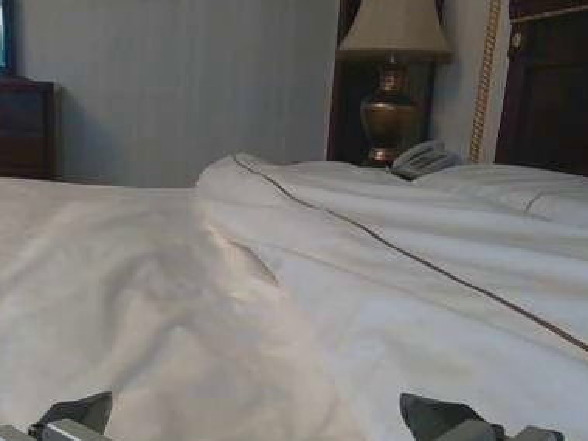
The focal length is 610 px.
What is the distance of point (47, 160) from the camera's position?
2.819m

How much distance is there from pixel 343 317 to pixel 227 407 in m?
0.118

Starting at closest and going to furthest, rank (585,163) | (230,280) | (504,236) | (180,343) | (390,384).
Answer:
(390,384), (180,343), (504,236), (230,280), (585,163)

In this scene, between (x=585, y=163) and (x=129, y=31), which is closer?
(x=585, y=163)

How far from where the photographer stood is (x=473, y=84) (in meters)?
2.261

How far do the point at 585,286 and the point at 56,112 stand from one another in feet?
9.759

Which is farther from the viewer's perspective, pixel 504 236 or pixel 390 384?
pixel 504 236

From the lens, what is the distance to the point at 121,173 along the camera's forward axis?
11.119 feet

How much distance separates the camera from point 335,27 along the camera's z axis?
11.744 feet

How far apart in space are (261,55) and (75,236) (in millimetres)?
2865

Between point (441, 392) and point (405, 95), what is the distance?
2.166m

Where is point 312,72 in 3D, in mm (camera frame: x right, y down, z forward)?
(97, -847, 3594)

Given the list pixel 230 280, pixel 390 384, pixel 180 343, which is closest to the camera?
pixel 390 384

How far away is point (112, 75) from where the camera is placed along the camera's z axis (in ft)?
10.776

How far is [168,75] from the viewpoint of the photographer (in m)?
3.370

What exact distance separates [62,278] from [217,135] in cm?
292.1

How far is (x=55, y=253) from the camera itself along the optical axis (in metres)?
0.714

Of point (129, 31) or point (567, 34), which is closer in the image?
point (567, 34)

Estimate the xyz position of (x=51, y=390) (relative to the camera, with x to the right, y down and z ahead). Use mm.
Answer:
(-183, 129, 435)

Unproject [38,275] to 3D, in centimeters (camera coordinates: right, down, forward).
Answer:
(-28.5, 6.1, 64.8)

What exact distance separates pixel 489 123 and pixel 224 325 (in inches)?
70.15

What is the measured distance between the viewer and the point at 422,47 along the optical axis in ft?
7.378

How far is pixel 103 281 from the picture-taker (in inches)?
25.16
